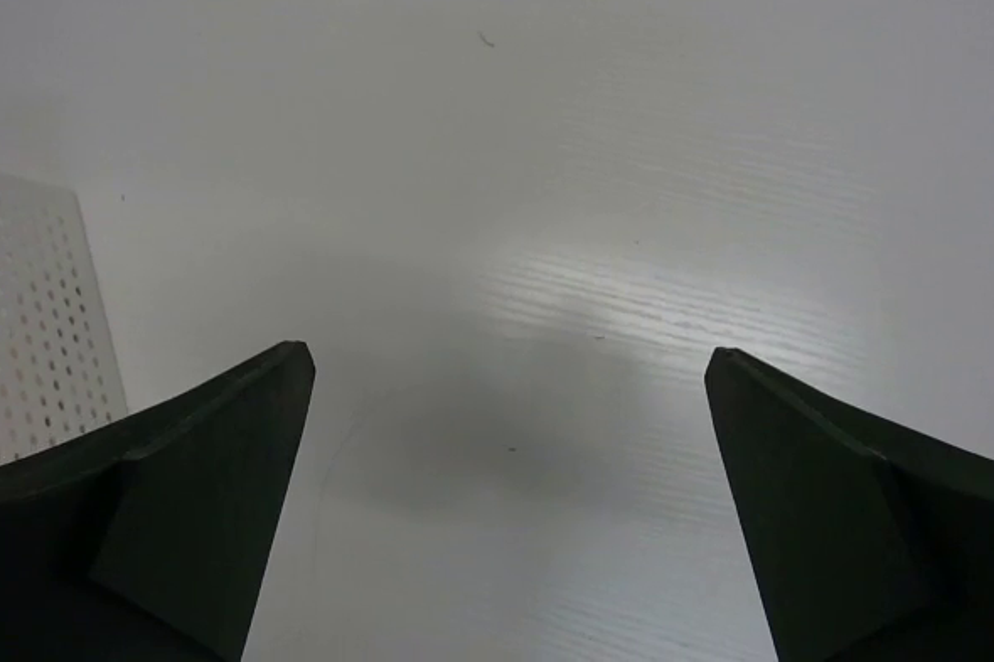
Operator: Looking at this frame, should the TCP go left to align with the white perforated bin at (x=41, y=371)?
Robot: Yes
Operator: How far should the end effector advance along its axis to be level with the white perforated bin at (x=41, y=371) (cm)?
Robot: 9.8
